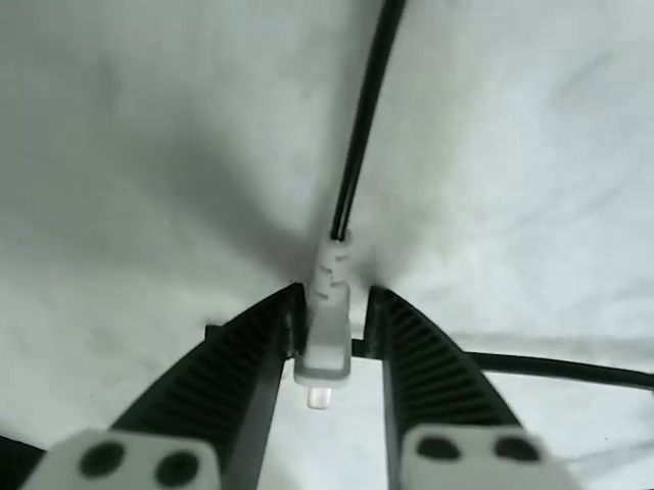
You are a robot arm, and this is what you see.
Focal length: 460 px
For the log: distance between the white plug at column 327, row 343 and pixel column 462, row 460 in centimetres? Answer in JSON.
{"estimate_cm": 5.5}
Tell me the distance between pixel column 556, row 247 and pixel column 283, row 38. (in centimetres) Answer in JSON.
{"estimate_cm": 7.4}
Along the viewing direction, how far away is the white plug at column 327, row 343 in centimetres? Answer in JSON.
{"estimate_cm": 12.1}
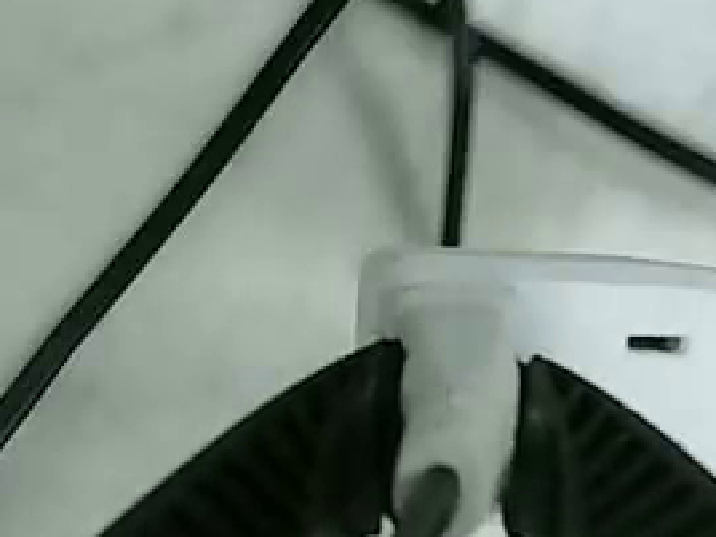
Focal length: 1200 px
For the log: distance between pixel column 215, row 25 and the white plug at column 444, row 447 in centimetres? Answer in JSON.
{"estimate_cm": 10.3}
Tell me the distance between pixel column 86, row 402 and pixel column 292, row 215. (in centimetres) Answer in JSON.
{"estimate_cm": 4.4}
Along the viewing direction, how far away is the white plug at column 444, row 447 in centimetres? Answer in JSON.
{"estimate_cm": 12.5}
